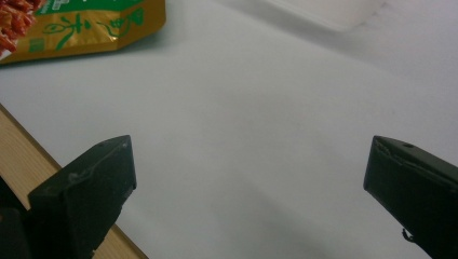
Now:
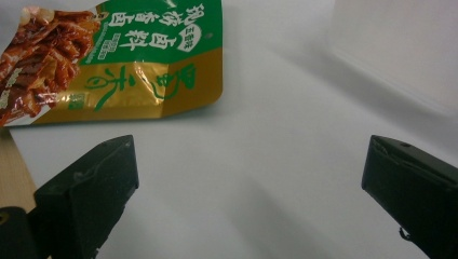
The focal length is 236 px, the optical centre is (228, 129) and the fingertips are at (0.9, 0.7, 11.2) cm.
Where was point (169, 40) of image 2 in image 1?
out of view
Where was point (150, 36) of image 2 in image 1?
out of view
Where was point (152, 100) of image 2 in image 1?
[108, 39]
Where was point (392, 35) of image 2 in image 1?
out of view
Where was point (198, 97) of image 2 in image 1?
[146, 29]
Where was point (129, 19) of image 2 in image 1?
out of view
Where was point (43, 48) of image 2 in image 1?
out of view
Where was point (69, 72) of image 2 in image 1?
[26, 22]
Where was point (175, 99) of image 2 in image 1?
[128, 35]
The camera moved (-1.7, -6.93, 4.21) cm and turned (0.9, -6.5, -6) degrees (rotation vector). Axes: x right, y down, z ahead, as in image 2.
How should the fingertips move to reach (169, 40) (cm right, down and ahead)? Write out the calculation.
In image 1: out of view, so can't triangulate
Depth by eye ~ 22.6 cm
Right of the camera = (x - centre x) * depth / focal length = (169 - 228) * 22.6 / 236 = -5.7 cm
Down from the camera = (y - centre y) * depth / focal length = (40 - 129) * 22.6 / 236 = -8.5 cm
Offset = (right, down, depth) - fingertips = (-5.7, -8.5, 22.6) - (0.9, 0.7, 11.2) = (-6.6, -9.2, 11.4) cm
Between the fingers? no
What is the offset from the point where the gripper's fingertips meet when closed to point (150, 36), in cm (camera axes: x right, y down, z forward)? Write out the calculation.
In image 1: out of view, so can't triangulate
Depth by eye ~ 22.6 cm
Right of the camera = (x - centre x) * depth / focal length = (150 - 228) * 22.6 / 236 = -7.5 cm
Down from the camera = (y - centre y) * depth / focal length = (36 - 129) * 22.6 / 236 = -8.9 cm
Offset = (right, down, depth) - fingertips = (-7.5, -8.9, 22.6) - (0.9, 0.7, 11.2) = (-8.4, -9.6, 11.4) cm
Between the fingers? no
